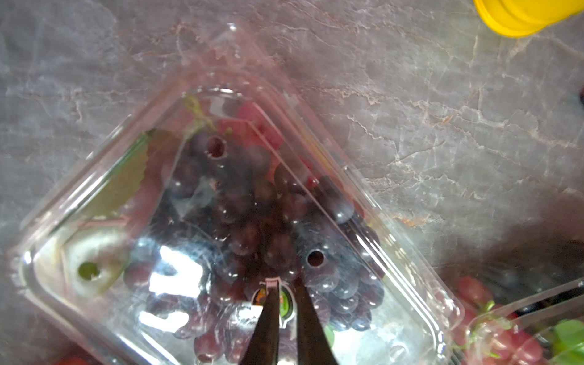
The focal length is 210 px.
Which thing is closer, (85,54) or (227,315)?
(227,315)

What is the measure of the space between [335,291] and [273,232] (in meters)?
0.048

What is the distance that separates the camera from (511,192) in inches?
7.77

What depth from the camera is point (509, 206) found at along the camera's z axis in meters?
0.199

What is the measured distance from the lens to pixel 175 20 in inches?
5.86

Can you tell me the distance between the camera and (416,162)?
7.24 inches

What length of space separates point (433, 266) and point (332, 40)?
8.24 inches

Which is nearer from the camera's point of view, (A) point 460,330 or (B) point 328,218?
(B) point 328,218

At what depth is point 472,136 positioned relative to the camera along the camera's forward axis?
0.186 metres

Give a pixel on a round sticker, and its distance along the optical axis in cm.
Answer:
(285, 301), 9.5 cm

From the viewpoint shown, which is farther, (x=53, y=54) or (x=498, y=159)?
(x=498, y=159)

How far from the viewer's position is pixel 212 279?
10.6 centimetres

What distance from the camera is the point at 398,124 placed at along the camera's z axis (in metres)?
0.177

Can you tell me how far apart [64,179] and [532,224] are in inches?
16.15

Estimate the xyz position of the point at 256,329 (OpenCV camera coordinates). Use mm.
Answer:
(-12, 47, 71)

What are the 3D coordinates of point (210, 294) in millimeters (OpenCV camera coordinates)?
(-43, 55, 109)

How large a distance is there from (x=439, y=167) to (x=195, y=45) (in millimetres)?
221

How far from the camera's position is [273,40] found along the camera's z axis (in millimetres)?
158
